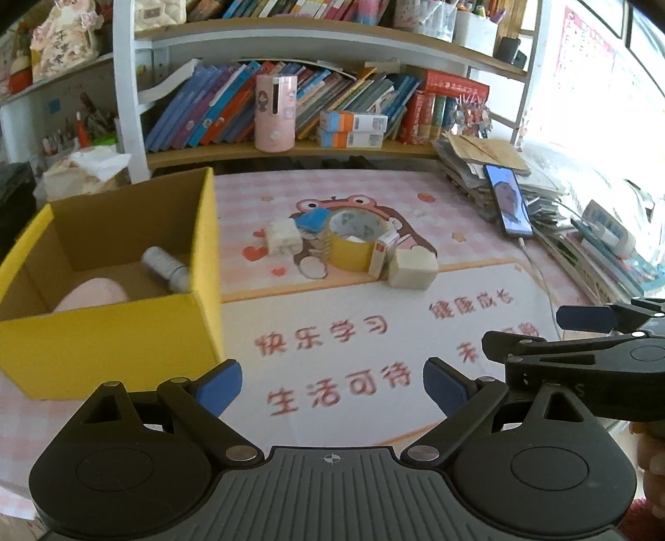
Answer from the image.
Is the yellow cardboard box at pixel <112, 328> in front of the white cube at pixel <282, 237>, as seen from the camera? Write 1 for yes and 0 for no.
1
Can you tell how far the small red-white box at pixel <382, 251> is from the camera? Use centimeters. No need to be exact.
35 cm
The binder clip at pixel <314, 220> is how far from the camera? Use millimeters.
455 mm
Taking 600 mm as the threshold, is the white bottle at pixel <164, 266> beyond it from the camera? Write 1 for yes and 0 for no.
0
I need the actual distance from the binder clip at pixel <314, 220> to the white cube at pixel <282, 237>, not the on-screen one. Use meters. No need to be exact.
0.09 m
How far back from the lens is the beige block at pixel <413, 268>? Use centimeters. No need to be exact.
35 cm
